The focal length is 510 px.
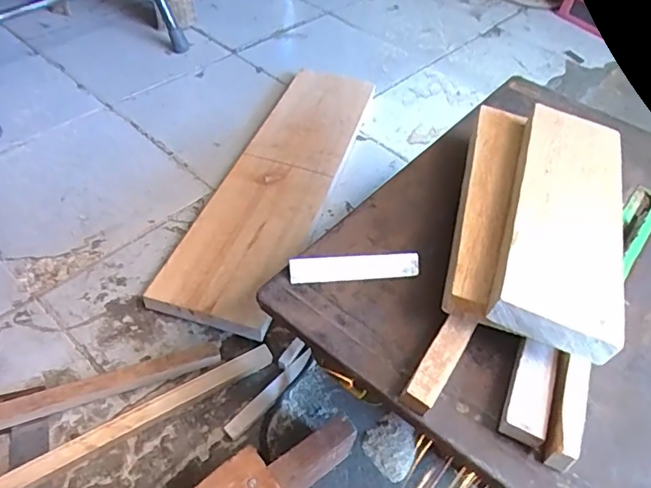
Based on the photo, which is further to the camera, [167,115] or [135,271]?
[167,115]

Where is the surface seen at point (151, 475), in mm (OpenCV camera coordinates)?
(-185, 247, 550)

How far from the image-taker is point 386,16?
4.259 ft

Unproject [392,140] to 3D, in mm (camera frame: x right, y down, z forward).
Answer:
(124, -193, 954)

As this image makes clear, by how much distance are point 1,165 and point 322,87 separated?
1.879ft

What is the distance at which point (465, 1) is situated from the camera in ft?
4.500

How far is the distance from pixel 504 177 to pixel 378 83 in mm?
628

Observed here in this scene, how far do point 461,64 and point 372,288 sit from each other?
878mm

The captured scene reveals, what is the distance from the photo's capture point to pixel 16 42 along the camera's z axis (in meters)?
0.984

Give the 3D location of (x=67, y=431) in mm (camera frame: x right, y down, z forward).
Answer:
(-282, 205, 564)

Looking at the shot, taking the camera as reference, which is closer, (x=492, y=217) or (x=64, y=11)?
(x=492, y=217)

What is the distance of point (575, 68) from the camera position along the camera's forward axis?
1.195m

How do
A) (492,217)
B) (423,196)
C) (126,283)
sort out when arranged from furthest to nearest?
(126,283) > (423,196) > (492,217)

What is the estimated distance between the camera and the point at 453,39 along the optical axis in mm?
1227

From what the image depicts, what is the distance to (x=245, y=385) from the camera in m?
0.627

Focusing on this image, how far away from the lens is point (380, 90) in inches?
40.78

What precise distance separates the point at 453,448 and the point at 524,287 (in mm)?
122

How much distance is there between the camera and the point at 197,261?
0.680 m

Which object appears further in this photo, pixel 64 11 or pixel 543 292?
pixel 64 11

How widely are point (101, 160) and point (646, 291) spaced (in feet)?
2.560

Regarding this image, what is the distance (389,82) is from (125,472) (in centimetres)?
84.6

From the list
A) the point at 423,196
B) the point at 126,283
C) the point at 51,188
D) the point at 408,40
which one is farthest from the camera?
the point at 408,40

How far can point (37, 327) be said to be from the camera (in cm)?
63.6
